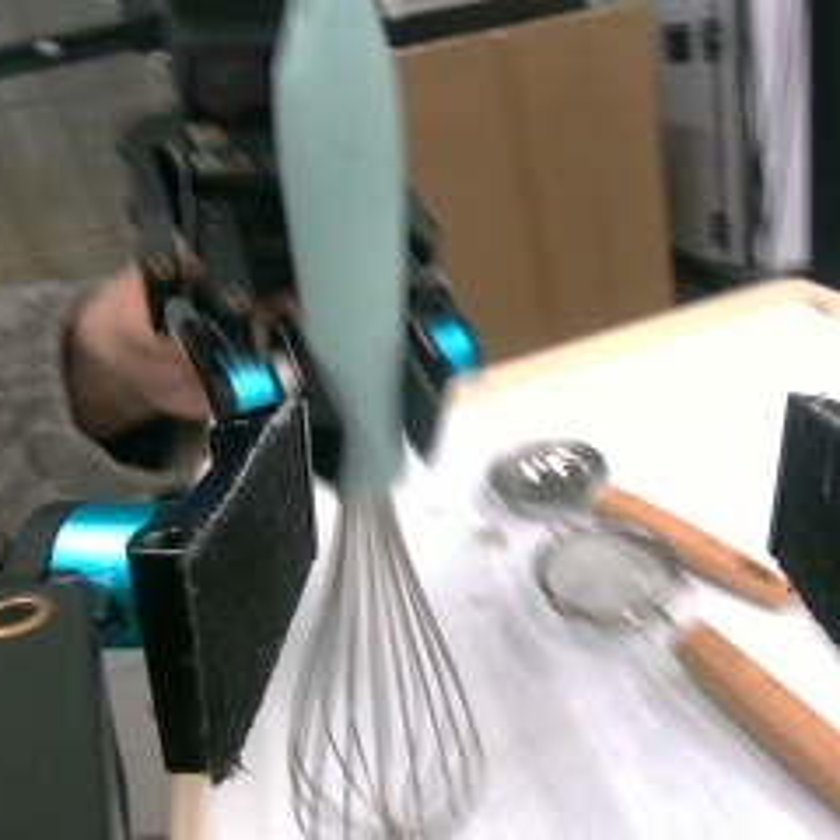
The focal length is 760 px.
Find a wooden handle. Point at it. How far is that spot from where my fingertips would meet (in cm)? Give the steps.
Where the fingertips would meet: at (526, 463), depth ~ 11.2 cm
Wooden handle: at (838, 775), depth ~ 26.0 cm
Forward = object depth - fingertip depth = 26.0 - 11.2 = 14.8 cm
Right of the fingertips ~ 11.9 cm
Down from the fingertips ~ 11.6 cm
Total distance = sqrt(forward**2 + right**2 + down**2) = sqrt(14.8**2 + 11.9**2 + 11.6**2) = 22.3 cm
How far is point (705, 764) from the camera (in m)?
0.292
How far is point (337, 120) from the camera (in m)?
0.144
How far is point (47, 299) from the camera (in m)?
0.328
